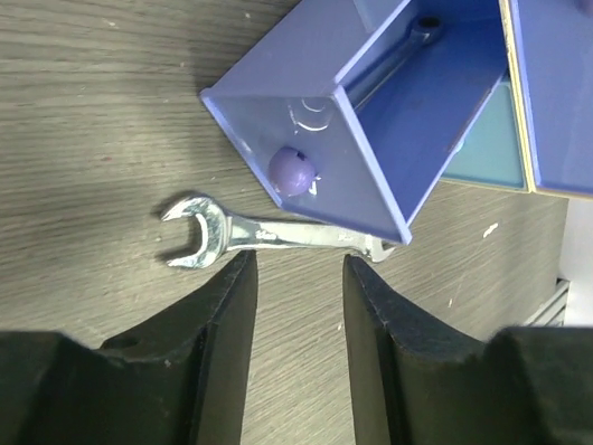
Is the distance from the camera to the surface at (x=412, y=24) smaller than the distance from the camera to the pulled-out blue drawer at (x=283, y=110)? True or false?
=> false
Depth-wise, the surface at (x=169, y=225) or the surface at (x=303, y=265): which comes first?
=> the surface at (x=169, y=225)
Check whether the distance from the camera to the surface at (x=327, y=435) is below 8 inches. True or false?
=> false
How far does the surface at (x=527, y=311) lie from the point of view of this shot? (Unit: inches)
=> 22.7 inches
